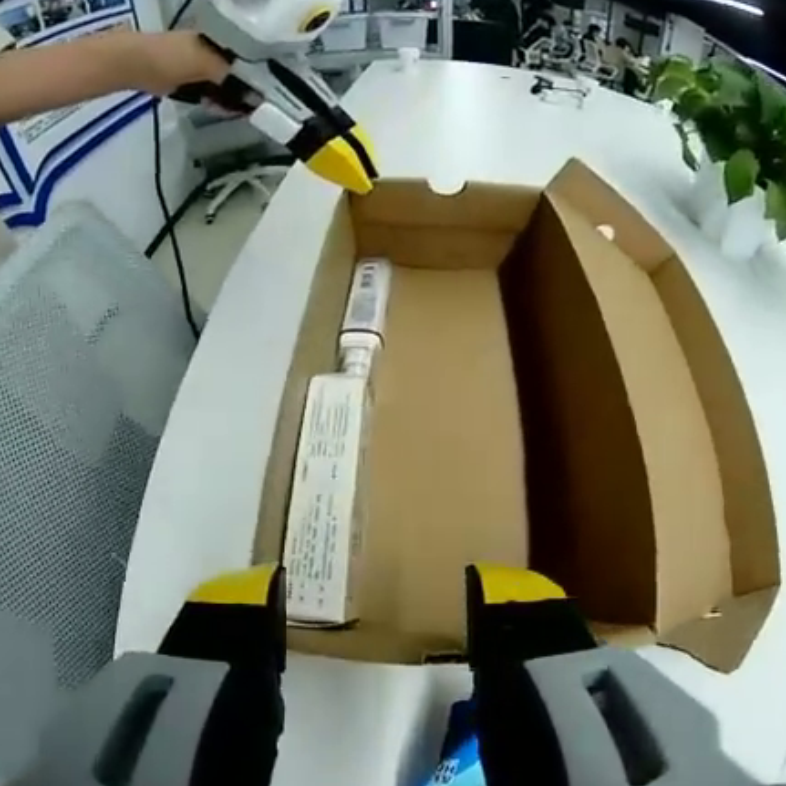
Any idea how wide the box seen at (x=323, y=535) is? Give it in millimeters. Best guess: 31 millimeters.
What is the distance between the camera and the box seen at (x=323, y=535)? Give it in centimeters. 15 centimeters.
